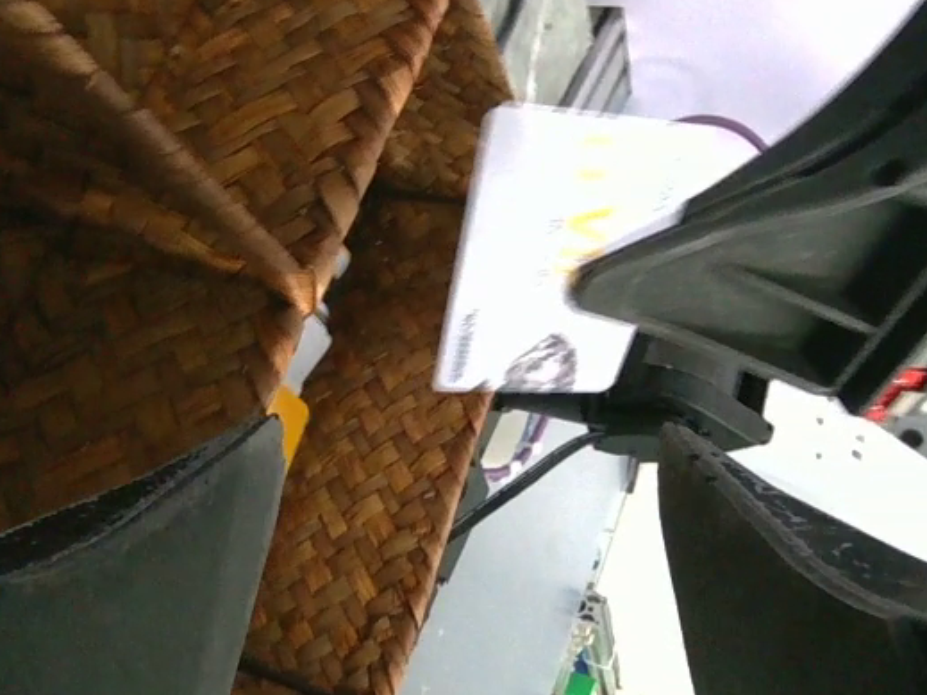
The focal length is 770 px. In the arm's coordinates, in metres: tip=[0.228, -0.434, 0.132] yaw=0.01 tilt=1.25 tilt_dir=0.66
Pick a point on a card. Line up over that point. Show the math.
Card: at (588, 179)
Going straight down, the gripper lands at: (57, 363)
Gap right in the picture ≈ 0.055 m
Gap up in the picture ≈ 0.045 m
Picture right, in the arm's axes = (cos(yaw), sin(yaw)) = (cos(0.01), sin(0.01)) = (1.000, 0.010)
Picture up, in the arm's axes = (-sin(yaw), cos(yaw)) = (-0.010, 1.000)
Move = gap right × picture right + gap up × picture up = 0.055 × (1.000, 0.010) + 0.045 × (-0.010, 1.000) = (0.055, 0.046) m
Target = tip + move = (0.228, -0.434) + (0.055, 0.046) = (0.283, -0.388) m
Length of the move = √(0.055² + 0.046²) = 0.072 m
Lined up before moving (within 0.02 m)? 0.072 ≥ 0.02, so no
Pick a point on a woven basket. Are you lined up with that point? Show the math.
Woven basket: at (88, 108)
Going straight down, the gripper lands at: (57, 363)
Gap right in the picture ≈ -0.042 m, after correcting for the viewing angle (in raw pixels, the point is right of the landing spot)
Gap up in the picture ≈ 0.060 m
Picture right, in the arm's axes = (cos(yaw), sin(yaw)) = (cos(0.01), sin(0.01)) = (1.000, 0.010)
Picture up, in the arm's axes = (-sin(yaw), cos(yaw)) = (-0.010, 1.000)
Move = gap right × picture right + gap up × picture up = -0.042 × (1.000, 0.010) + 0.060 × (-0.010, 1.000) = (-0.043, 0.060) m
Target = tip + move = (0.228, -0.434) + (-0.043, 0.060) = (0.185, -0.374) m
Length of the move = √((-0.043)² + 0.060²) = 0.074 m
Lined up (within 0.02 m)? 0.074 ≥ 0.02, so no
